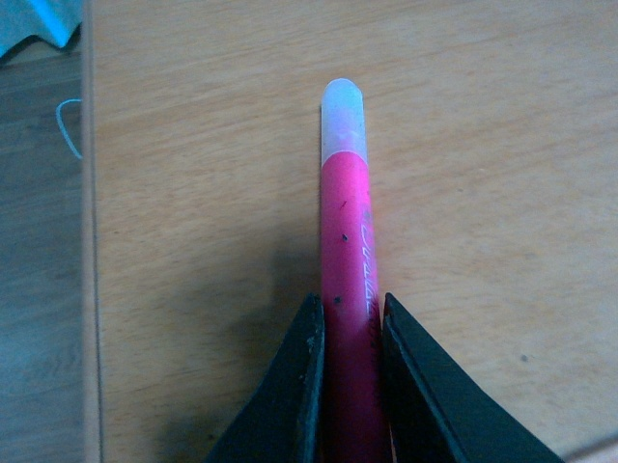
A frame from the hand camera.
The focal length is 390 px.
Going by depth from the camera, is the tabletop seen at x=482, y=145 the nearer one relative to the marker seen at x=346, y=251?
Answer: no
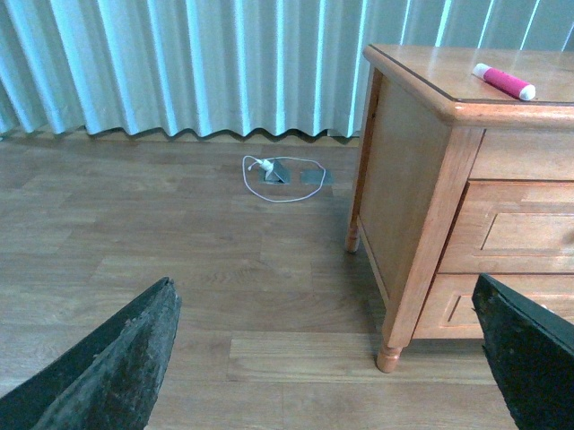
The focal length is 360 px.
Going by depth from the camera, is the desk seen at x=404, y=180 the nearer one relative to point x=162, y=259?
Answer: yes
